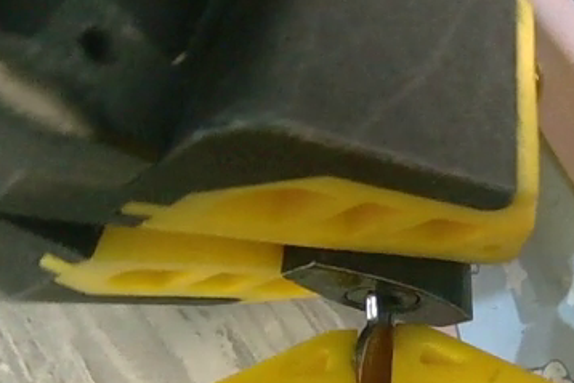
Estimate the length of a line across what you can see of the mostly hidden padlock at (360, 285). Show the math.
Real size ≈ 2.7 cm
Endpoints: (287, 279), (471, 296)
Size in the image = sqrt((471 - 287)^2 + (296 - 279)^2) = 185 px
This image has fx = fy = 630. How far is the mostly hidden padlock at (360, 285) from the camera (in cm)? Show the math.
Depth = focal length * real size / size in the image = 630 * 2.7 / 185 = 9.2 cm
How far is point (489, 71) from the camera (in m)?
0.070
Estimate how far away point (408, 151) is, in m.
0.054
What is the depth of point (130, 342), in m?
0.123
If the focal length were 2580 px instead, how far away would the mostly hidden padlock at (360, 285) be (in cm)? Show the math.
Depth = focal length * real size / size in the image = 2580 * 2.7 / 185 = 37.7 cm
